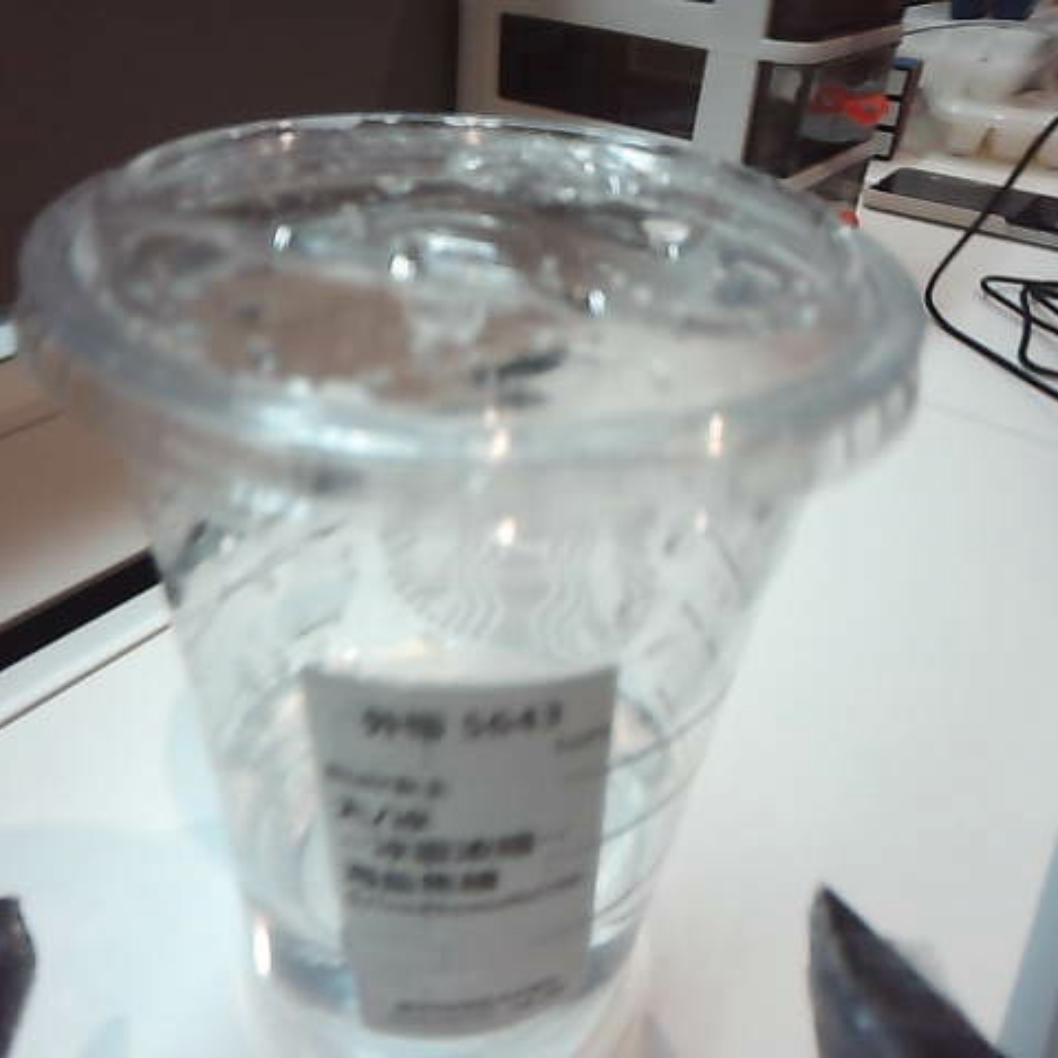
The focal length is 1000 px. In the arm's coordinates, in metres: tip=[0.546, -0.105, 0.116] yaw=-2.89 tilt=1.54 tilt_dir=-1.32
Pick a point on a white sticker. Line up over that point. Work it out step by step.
White sticker: at (461, 792)
Spot straight below the gripper: below the image
Gap right in the image: about 0.003 m
Gap up in the image: about 0.014 m
Image right, in the arm's axes = (cos(yaw), sin(yaw)) = (cos(-2.89), sin(-2.89)) = (-0.969, -0.249)
Image up, in the arm's axes = (-sin(yaw), cos(yaw)) = (0.249, -0.969)
Move = gap right * image right + gap up * image up = 0.003 * (-0.969, -0.249) + 0.014 * (0.249, -0.969) = (0.001, -0.014) m
New position = tip + move = (0.546, -0.105) + (0.001, -0.014) = (0.547, -0.119) m
Length of the move = sqrt(0.001^2 + (-0.014)^2) = 0.014 m
Lined up to begin with (within 0.02 m)? 0.014 < 0.02, so yes
